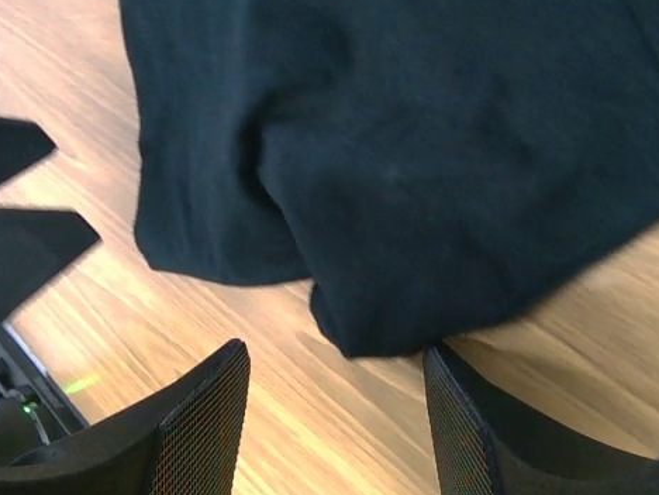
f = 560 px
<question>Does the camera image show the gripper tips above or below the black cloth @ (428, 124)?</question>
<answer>below</answer>
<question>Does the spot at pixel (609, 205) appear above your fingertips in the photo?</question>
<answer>yes</answer>
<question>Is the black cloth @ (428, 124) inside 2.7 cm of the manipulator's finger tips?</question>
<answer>no</answer>
